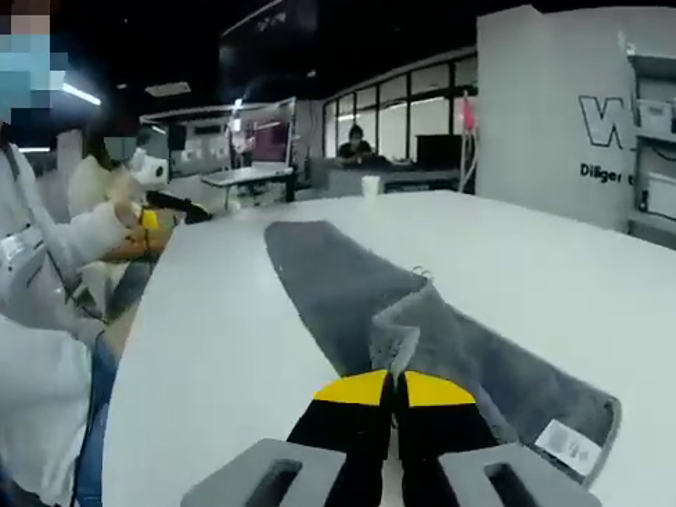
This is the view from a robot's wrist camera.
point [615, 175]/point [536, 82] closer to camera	Point [615, 175]
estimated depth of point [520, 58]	1.98 m
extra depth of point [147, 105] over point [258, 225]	3.91 m
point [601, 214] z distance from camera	1.73 m
